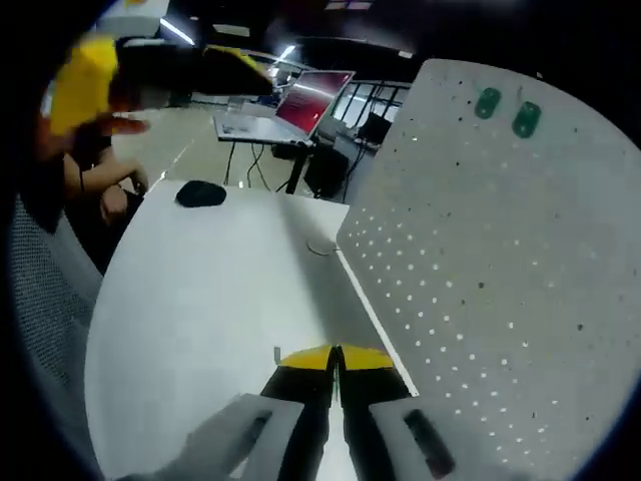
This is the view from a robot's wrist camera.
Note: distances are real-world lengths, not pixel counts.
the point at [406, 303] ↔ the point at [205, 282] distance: 249 millimetres
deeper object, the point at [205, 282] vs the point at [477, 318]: the point at [205, 282]
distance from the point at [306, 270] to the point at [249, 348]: 157 millimetres
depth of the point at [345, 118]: 4465 millimetres
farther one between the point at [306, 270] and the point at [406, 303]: the point at [306, 270]
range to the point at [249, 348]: 190 millimetres
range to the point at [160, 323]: 157 millimetres
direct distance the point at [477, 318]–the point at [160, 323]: 321 millimetres
